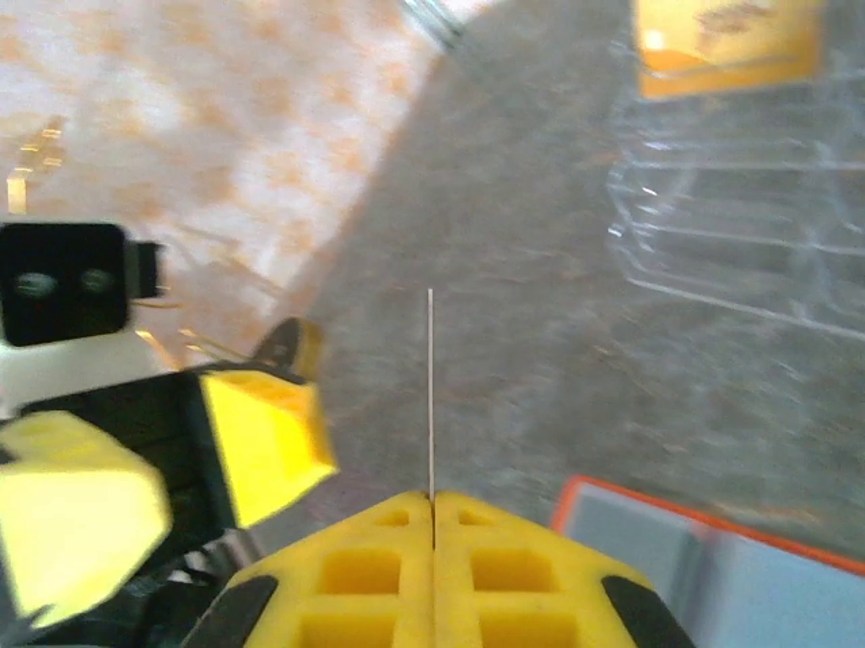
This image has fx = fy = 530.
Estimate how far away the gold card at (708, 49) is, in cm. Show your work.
Real size ~ 8.2 cm
Endpoints: (638, 49), (821, 49)
Size in pixels = 821 - 638 = 183 px
Depth = focal length * real size / size in pixels = 530 * 8.2 / 183 = 23.7 cm
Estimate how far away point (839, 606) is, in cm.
17.2
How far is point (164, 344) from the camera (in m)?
0.672
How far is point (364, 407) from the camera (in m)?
0.460
